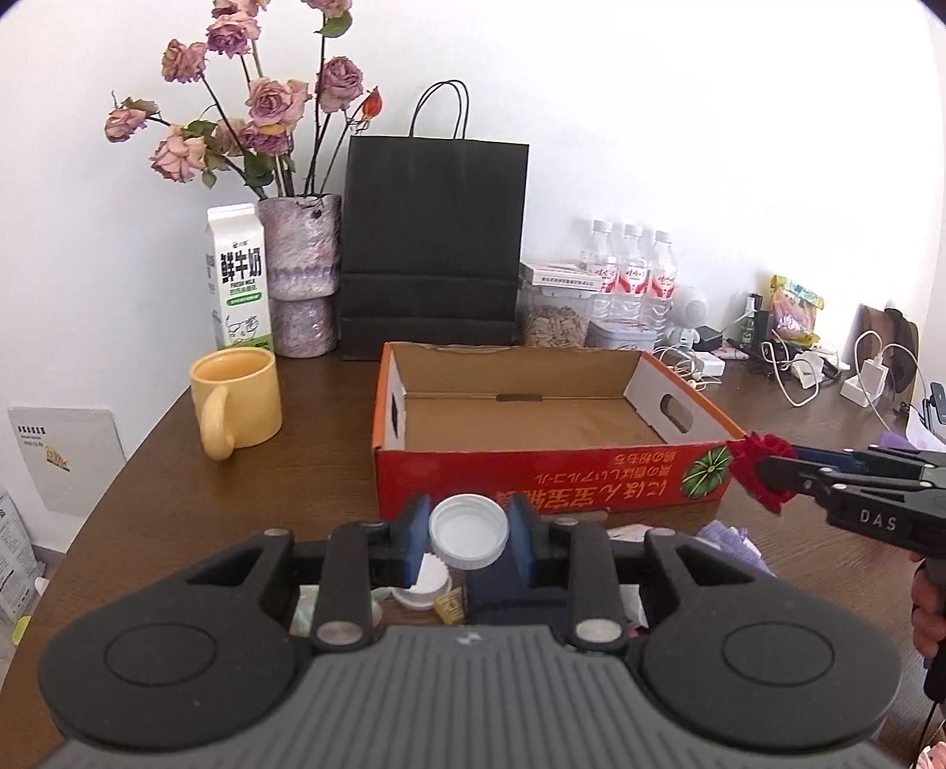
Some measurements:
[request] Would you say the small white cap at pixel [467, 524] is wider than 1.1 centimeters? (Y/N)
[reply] Y
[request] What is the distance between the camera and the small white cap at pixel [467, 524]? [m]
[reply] Depth: 0.123 meters.
